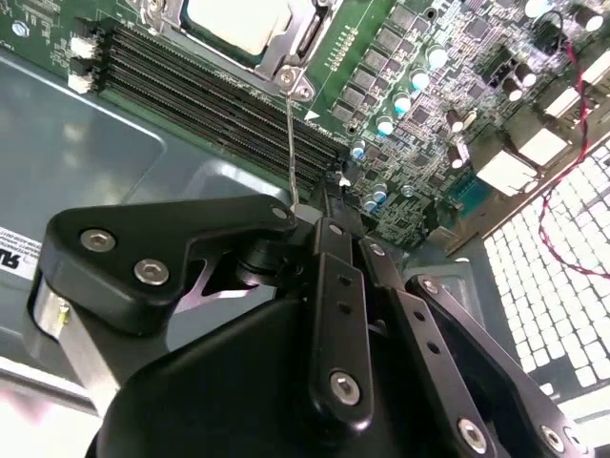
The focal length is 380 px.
camera-to-cpu cover at (311, 31) distance	0.17 metres.
the green motherboard at (430, 124) depth beyond the spot at (483, 51)	0.03 metres.
depth at the spot at (365, 435)	0.06 metres.
the spot at (60, 250) or the spot at (345, 80) in front	The spot at (60, 250).
the green motherboard at (430, 124) to the cpu cover at (311, 31) dist	0.08 metres.
the spot at (365, 435) ↔ the spot at (305, 264) distance	0.05 metres.
